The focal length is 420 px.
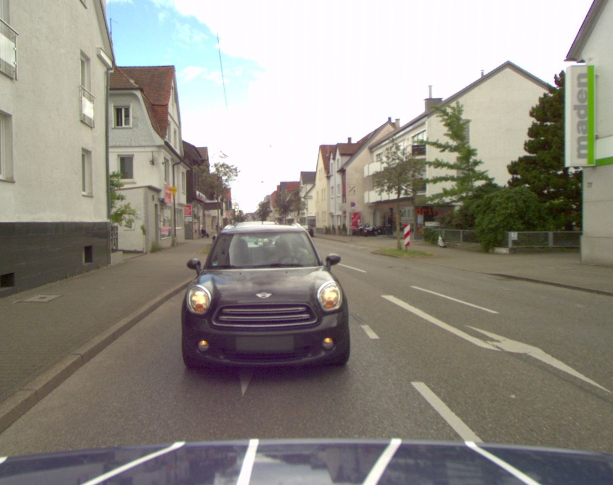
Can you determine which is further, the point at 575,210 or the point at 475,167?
the point at 475,167

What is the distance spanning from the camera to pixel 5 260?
25.2 feet

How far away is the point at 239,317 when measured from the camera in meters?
3.87

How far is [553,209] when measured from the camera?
1893 centimetres

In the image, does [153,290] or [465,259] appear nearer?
[153,290]

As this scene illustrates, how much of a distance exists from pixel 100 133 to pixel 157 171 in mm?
9868

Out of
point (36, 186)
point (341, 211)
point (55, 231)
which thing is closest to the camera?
point (36, 186)

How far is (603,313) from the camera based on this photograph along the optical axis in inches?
335

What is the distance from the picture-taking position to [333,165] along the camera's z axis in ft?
176

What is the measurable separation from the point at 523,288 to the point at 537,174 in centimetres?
1019

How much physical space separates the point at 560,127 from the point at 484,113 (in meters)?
13.9

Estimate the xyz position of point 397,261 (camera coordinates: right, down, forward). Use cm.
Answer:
(384, 81, 1927)

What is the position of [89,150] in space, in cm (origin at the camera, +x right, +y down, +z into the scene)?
(-675, -285, 1216)

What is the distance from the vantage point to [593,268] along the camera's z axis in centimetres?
1426

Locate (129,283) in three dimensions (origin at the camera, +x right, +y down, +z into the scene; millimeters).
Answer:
(-4853, 1112, 10899)

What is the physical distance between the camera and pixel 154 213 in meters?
21.6

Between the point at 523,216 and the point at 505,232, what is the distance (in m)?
0.95

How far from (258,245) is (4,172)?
6310mm

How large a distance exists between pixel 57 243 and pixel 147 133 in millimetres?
14448

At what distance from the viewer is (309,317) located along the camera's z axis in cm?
398

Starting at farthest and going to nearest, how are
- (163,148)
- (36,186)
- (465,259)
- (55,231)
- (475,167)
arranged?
(475,167) > (163,148) > (465,259) > (55,231) > (36,186)

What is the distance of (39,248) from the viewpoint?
9.11 m

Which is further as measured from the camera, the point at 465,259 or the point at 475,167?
the point at 475,167
